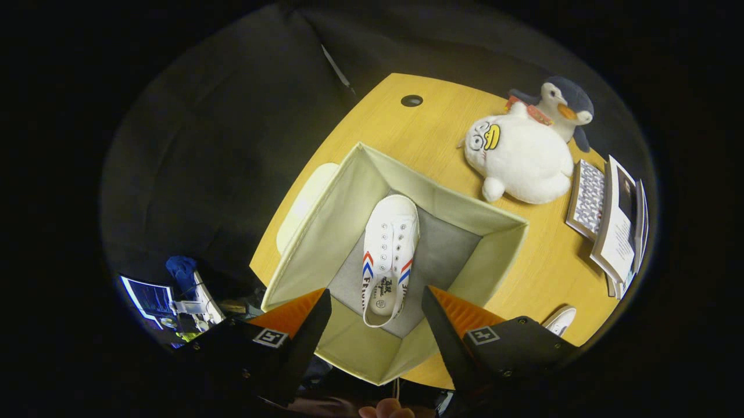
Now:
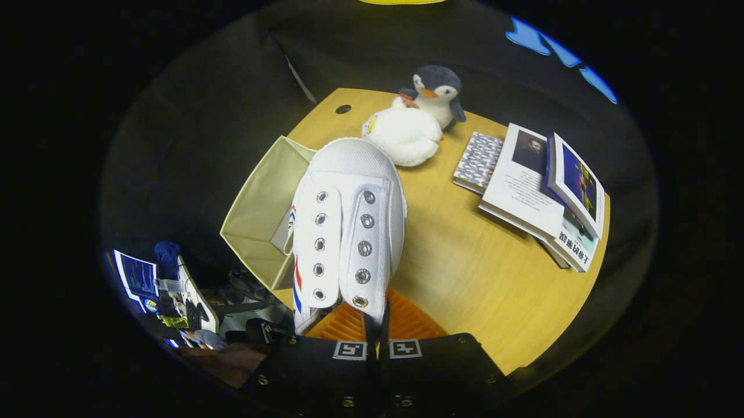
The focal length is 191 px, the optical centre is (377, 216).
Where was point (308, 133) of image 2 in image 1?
[368, 130]
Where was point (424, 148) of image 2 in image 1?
[560, 187]
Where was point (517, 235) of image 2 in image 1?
[596, 276]
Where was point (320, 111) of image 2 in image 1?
[377, 100]
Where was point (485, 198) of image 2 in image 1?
[599, 250]
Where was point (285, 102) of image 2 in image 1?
[320, 90]
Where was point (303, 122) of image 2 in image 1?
[353, 114]
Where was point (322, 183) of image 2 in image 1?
moved
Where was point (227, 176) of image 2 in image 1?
[249, 182]
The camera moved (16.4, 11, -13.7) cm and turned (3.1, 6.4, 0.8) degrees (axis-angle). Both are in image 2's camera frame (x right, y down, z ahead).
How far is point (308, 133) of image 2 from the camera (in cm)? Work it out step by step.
Match in image 1: (368, 130)
Lens distortion: too large to triangulate
Depth ~ 57.2 cm
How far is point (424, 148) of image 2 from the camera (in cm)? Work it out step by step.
Match in image 1: (560, 187)
Lens distortion: too large to triangulate
Depth ~ 35.7 cm
